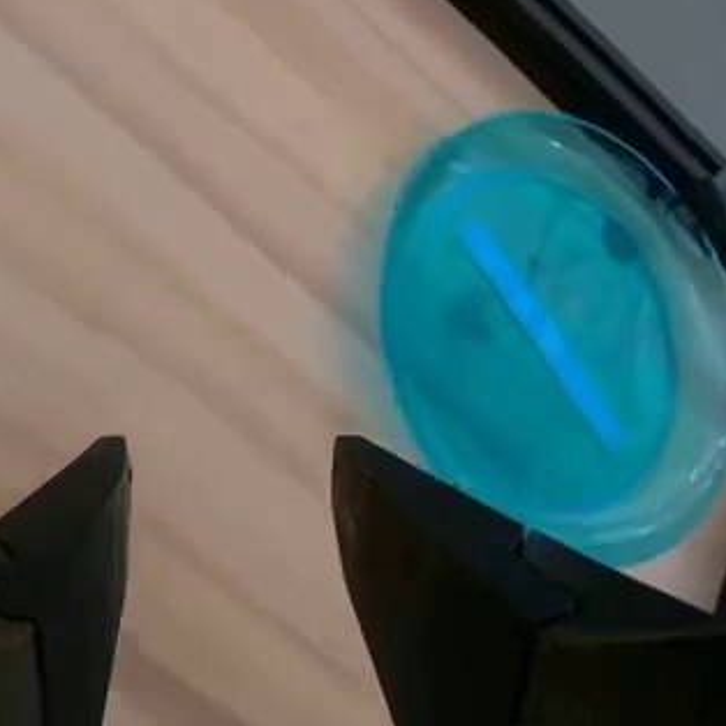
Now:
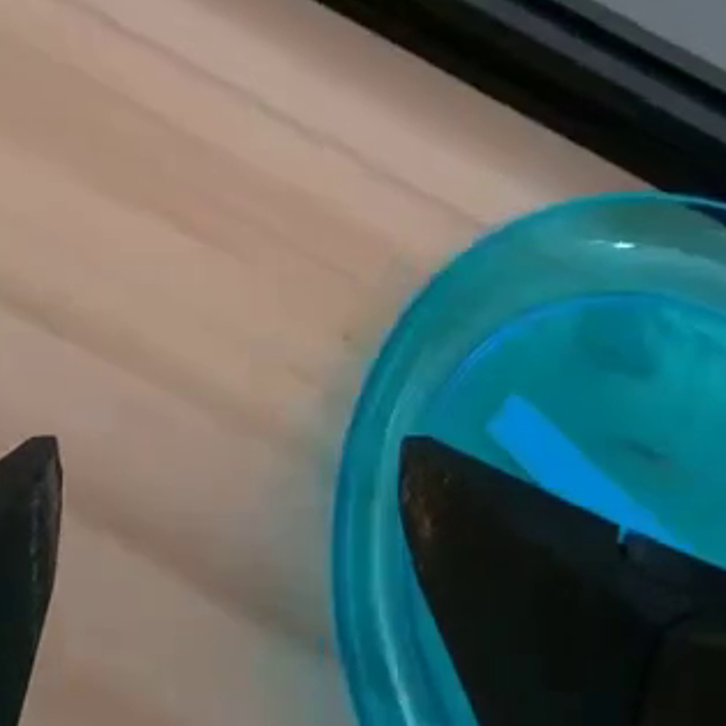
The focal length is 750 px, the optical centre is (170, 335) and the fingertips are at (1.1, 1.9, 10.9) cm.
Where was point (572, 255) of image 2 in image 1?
[516, 142]
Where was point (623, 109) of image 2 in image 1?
[546, 48]
